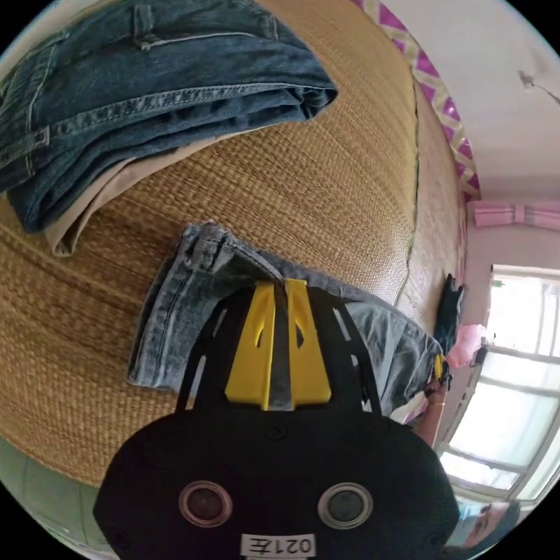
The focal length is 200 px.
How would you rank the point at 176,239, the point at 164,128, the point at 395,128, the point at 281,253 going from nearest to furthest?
the point at 164,128
the point at 176,239
the point at 281,253
the point at 395,128

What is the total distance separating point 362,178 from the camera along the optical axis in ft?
1.623

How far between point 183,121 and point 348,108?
1.756 ft

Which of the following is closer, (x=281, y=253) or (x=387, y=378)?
(x=281, y=253)

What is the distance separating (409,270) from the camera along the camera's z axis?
0.736 m

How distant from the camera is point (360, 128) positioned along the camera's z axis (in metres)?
0.485

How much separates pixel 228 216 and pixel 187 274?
0.392 ft

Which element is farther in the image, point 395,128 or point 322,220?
point 395,128

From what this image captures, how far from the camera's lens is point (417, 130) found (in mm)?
857

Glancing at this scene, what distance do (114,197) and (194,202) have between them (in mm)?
123

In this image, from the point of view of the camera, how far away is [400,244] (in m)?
0.653

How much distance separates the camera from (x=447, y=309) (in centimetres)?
116.4

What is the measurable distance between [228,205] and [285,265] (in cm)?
14.6

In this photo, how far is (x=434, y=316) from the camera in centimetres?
113.9

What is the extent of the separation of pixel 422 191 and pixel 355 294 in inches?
34.06

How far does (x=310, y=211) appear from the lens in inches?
15.66

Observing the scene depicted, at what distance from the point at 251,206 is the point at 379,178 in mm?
482

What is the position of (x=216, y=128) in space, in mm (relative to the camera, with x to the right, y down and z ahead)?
(-97, -228, 236)

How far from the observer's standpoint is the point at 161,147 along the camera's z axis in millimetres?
199

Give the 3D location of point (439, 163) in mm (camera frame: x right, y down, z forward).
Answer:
(1381, -1010, 1186)

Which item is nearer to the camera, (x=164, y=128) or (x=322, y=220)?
(x=164, y=128)

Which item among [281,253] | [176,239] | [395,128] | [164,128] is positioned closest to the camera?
[164,128]

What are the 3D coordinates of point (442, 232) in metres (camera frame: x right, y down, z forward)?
(1.209, -0.350, 1.148)
